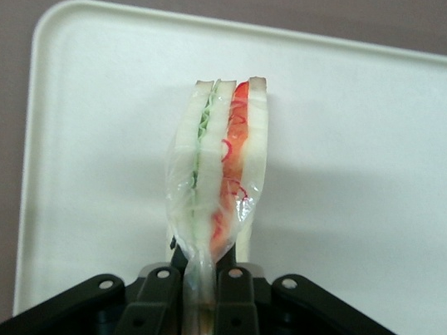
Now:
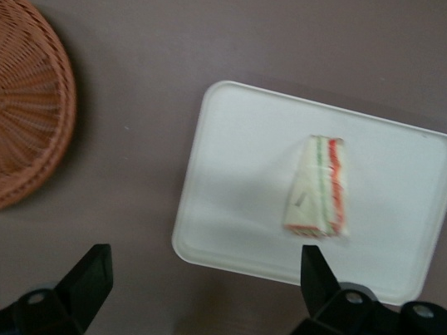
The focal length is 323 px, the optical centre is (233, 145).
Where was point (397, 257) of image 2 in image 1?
[436, 302]
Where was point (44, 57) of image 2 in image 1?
out of view
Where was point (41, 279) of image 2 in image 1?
out of view
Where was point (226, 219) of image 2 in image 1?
[115, 269]
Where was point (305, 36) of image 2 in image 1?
out of view
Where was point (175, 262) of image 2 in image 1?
out of view
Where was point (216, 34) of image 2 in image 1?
out of view
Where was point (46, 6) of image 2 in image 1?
out of view
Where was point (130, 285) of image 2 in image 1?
out of view
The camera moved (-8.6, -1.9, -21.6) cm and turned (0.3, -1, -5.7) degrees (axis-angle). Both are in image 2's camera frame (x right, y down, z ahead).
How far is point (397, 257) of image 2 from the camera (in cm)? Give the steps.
In image 1: (436, 302)
Lens distortion: small
Without the rotation = (436, 302) rotated by (-0.3, 1, 5.7) degrees = (428, 326)
Disparity in y = 326 - 257 = 69 px
Pixels from centre = 326 - 145 = 181 px
Depth = (focal length * move down - pixels from centre * move ahead) / disparity = (323 * (-1.9) - 181 * (-21.6)) / 69 = (-613.7 - (-3909.6)) / 69 = 3295.9 / 69 = 47.8 cm
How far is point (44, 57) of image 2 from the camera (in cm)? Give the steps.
In image 1: out of view, so can't triangulate
Depth by eye: about 42.3 cm
